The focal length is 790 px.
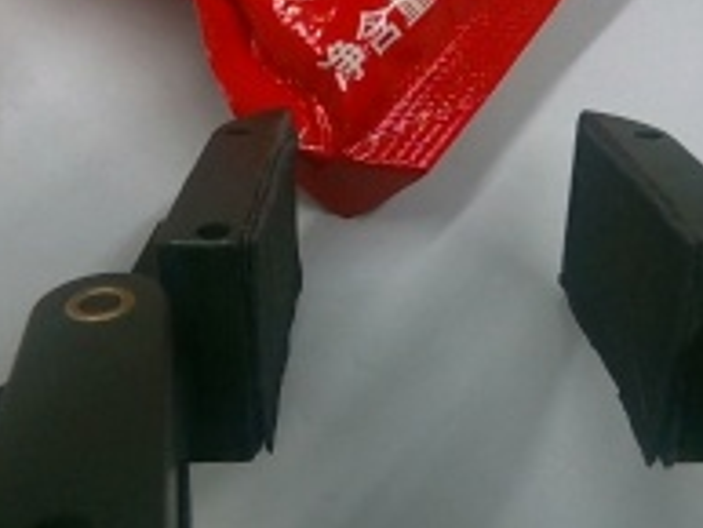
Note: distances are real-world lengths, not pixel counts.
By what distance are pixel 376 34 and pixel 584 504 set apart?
2.59 inches

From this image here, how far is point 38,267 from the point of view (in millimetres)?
107

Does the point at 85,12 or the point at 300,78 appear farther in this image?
the point at 85,12

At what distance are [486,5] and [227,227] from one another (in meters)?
0.06

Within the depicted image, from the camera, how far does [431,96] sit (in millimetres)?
107

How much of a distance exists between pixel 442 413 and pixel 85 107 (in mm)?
68

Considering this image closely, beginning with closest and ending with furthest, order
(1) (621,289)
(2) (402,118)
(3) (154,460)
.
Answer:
(3) (154,460), (1) (621,289), (2) (402,118)

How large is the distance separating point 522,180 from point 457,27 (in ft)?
0.08

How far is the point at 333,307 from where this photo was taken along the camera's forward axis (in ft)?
0.35

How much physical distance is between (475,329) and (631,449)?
25mm

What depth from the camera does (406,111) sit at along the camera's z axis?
0.350 ft

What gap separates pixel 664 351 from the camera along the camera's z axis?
0.08 m

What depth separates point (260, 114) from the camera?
10.3 cm

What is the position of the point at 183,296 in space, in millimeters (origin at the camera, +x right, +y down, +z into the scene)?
(-15, 3, 74)

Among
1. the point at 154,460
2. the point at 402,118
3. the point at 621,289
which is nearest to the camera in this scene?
the point at 154,460

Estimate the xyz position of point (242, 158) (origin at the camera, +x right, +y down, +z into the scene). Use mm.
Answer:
(-12, -11, 85)

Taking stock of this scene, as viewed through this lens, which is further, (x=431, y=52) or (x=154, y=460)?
(x=431, y=52)

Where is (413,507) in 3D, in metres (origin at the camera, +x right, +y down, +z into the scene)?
(0.008, 0.030, 0.099)

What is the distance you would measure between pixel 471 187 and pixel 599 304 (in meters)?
0.03

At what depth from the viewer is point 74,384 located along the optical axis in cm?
6.3

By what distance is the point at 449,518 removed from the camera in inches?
3.88

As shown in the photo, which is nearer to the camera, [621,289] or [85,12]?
[621,289]

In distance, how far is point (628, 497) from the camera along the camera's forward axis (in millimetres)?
101
